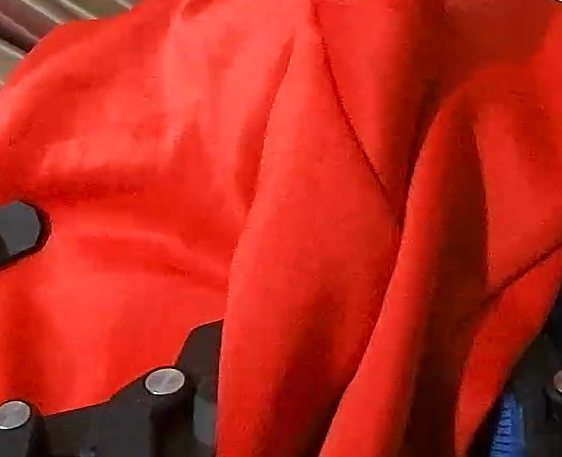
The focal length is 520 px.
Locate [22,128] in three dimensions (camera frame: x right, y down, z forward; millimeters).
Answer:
(-78, -27, 139)

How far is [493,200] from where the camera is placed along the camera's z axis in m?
0.079

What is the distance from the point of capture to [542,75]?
84 mm

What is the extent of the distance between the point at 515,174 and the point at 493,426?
0.042 metres

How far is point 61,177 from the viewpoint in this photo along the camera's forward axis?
0.135 metres

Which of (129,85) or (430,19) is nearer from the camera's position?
(430,19)

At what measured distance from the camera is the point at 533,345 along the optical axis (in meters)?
0.082

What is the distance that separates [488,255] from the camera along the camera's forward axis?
0.259 feet

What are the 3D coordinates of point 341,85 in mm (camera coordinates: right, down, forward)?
(9, -22, 78)

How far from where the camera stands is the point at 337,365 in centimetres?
7.7

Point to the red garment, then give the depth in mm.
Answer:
(306, 187), 77 mm

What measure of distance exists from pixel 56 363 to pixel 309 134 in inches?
3.49

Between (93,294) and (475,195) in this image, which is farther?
(93,294)

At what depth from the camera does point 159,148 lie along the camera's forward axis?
0.118m

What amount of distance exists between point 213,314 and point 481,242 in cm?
5.6

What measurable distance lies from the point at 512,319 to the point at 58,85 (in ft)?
0.426

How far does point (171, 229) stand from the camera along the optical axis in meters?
0.117
